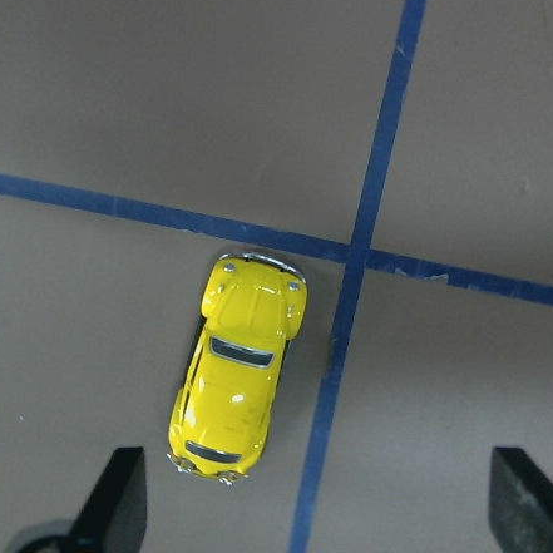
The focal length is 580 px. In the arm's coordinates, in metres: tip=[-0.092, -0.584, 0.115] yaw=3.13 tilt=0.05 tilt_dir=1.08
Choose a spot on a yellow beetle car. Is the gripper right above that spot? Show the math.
Yellow beetle car: at (256, 295)
Where the gripper would land: (300, 336)
Offset right in the image: about -0.020 m
Offset up in the image: about 0.025 m
Image right, in the arm's axes = (cos(yaw), sin(yaw)) = (cos(3.13), sin(3.13)) = (-1.000, 0.012)
Image up, in the arm's axes = (-sin(yaw), cos(yaw)) = (-0.012, -1.000)
Move = offset right * image right + offset up * image up = -0.020 * (-1.000, 0.012) + 0.025 * (-0.012, -1.000) = (0.020, -0.025) m
Target = tip + move = (-0.092, -0.584) + (0.020, -0.025) = (-0.072, -0.609) m
Distance to move = sqrt(0.020^2 + (-0.025)^2) = 0.032 m
Lined up (within 0.02 m)? 0.032 >= 0.02, so no
